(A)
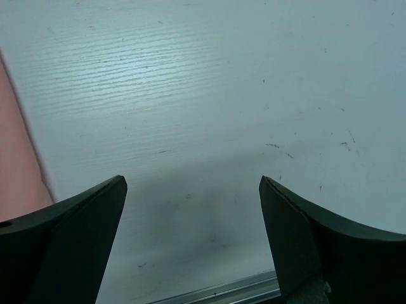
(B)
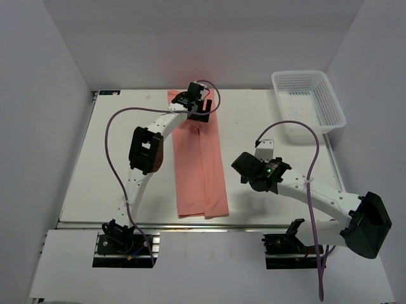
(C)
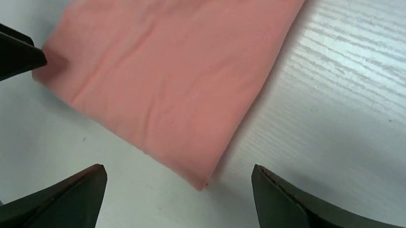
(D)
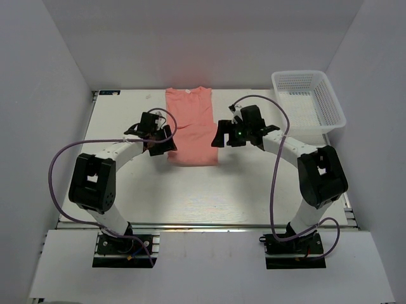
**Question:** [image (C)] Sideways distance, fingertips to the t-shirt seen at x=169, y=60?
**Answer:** left 1.3 cm

